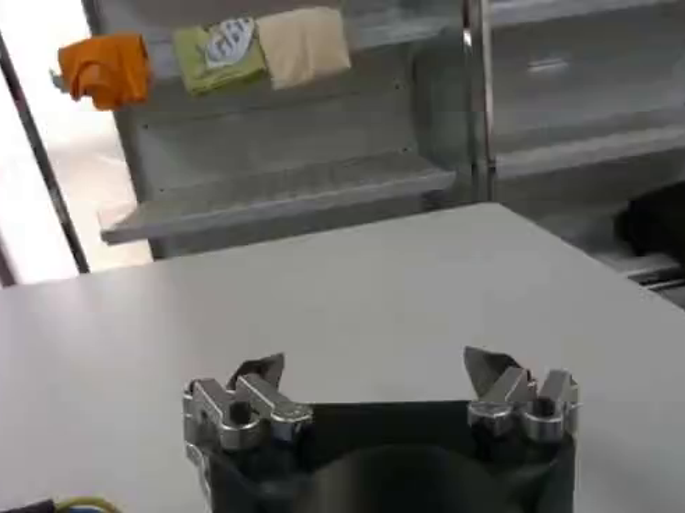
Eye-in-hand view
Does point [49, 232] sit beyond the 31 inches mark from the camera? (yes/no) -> Yes
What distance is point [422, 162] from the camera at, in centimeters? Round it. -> 137 centimeters
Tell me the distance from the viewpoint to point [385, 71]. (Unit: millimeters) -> 1446 millimeters
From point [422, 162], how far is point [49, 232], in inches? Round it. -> 56 inches
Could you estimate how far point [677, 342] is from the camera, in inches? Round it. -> 12 inches
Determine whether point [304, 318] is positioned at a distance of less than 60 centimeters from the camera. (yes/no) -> Yes
